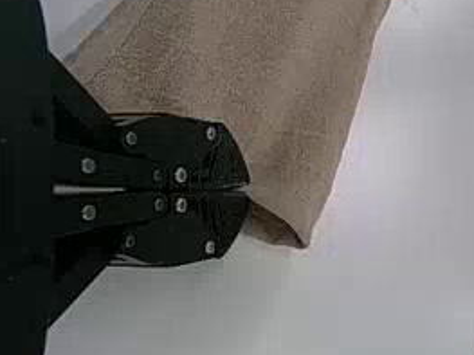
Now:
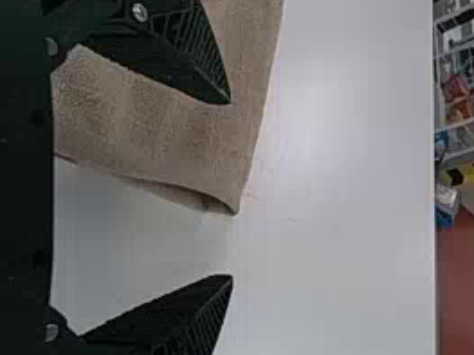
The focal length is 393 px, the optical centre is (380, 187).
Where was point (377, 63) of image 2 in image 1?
[451, 117]
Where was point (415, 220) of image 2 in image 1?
[468, 290]
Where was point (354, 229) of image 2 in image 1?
[404, 292]
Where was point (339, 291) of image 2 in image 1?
out of view
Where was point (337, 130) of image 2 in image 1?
[403, 181]
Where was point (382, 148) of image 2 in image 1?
[445, 206]
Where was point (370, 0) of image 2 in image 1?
[453, 54]
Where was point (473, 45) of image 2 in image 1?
out of view
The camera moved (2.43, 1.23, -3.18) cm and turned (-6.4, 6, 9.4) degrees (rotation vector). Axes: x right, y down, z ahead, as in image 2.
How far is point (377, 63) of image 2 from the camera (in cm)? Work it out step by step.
Same point in image 1: (451, 117)
Lens distortion: small
With the camera's turn undone = (451, 117) rotated by (6.4, -6, -9.4) degrees = (395, 64)
Parallax in x = 395 - 377 = 18 px
Pixels from centre = 395 - 380 = 15 px
Depth = (focal length * move right - pixels from centre * move ahead) / parallax = (393 * 2.43 - 15 * (-3.18)) / 18 = (954.99 - (-47.7)) / 18 = 1002.69 / 18 = 55.7 cm
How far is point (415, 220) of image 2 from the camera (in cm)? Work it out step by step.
Same point in image 1: (468, 290)
Lens distortion: small
With the camera's turn undone = (468, 290) rotated by (6.4, -6, -9.4) degrees = (436, 231)
Parallax in x = 436 - 415 = 21 px
Pixels from centre = 436 - 380 = 56 px
Depth = (focal length * move right - pixels from centre * move ahead) / parallax = (393 * 2.43 - 56 * (-3.18)) / 21 = (954.99 - (-178.08)) / 21 = 1133.07 / 21 = 54.0 cm
